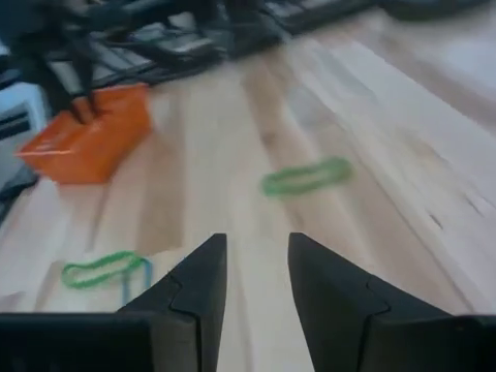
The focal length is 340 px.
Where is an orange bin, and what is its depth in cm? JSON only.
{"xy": [74, 151], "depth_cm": 35.0}
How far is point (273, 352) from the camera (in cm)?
19.1
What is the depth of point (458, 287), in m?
0.19
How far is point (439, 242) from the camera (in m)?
0.21
